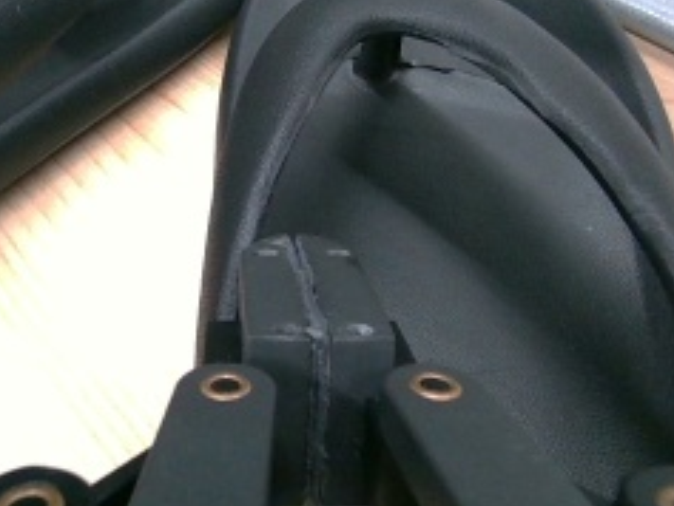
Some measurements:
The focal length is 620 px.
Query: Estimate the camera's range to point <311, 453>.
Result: 8.3 centimetres.
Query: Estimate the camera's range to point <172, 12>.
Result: 18.0 centimetres.
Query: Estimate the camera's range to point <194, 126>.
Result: 18.6 centimetres.
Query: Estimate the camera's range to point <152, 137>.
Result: 18.5 centimetres.
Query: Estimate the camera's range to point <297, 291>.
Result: 9.0 centimetres.
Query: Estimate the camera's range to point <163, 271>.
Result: 16.5 centimetres.
